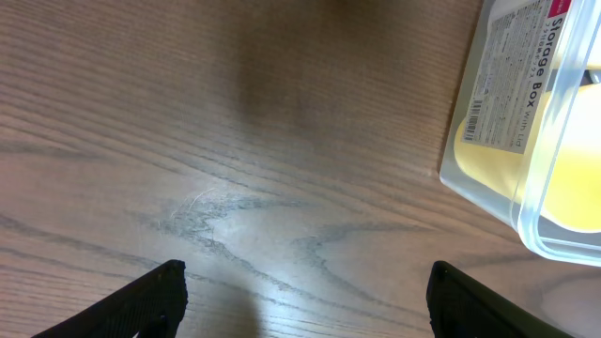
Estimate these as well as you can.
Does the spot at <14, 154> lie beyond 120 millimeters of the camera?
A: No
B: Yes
B: Yes
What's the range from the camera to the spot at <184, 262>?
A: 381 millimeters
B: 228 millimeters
B: 228 millimeters
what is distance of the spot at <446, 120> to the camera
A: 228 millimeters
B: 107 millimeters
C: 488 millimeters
A: 228 millimeters
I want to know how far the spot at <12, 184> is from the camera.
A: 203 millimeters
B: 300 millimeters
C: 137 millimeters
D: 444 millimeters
A: 203 millimeters
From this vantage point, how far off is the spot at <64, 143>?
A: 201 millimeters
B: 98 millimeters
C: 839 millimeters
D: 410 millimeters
A: 201 millimeters
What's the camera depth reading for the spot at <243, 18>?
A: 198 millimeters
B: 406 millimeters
A: 198 millimeters
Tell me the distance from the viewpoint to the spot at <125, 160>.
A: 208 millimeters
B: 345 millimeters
A: 208 millimeters
